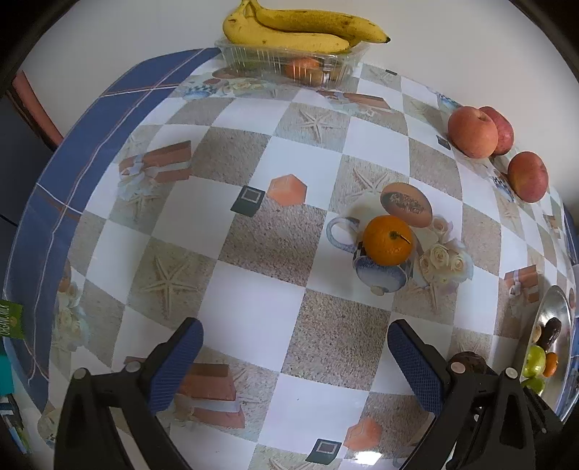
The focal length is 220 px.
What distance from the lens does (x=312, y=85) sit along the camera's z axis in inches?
8.75

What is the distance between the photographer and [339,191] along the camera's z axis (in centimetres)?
17.7

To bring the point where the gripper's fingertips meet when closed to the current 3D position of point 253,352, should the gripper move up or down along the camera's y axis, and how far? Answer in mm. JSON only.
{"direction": "down", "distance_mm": 33}

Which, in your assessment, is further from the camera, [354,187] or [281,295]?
[354,187]

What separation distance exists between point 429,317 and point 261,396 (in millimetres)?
143

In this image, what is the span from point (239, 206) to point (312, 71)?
0.660 feet

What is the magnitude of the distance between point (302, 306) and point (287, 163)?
0.120 m

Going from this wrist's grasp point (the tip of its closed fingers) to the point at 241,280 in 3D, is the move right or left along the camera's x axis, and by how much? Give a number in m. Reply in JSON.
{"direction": "left", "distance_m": 0.036}

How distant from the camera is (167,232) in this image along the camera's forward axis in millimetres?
162

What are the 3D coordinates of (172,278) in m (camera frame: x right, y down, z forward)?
(-0.093, 0.018, 0.152)

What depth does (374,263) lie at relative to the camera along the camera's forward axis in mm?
162

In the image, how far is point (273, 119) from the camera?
19.7 cm

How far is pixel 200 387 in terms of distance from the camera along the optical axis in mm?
130

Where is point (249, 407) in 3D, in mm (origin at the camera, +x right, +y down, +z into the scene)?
(-31, 109, 128)

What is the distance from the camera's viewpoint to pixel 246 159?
0.596 feet

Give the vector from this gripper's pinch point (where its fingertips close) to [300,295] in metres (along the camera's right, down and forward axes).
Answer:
(0.006, -0.006, 0.024)

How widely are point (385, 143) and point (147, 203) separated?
240 mm

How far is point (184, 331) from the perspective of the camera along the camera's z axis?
0.091 m

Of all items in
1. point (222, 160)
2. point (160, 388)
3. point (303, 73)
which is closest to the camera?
point (160, 388)

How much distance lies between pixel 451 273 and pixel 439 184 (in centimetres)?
9.1

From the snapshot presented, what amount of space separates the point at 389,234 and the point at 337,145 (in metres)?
0.105

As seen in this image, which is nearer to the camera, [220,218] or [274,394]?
[274,394]

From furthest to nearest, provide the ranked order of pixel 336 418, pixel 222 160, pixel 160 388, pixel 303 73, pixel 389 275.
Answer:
pixel 303 73 → pixel 222 160 → pixel 389 275 → pixel 336 418 → pixel 160 388

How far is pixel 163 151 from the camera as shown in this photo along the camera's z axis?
184mm

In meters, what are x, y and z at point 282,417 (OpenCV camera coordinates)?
(-0.008, 0.115, 0.127)

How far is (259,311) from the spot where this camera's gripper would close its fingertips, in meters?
0.030

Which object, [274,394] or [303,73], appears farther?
[303,73]
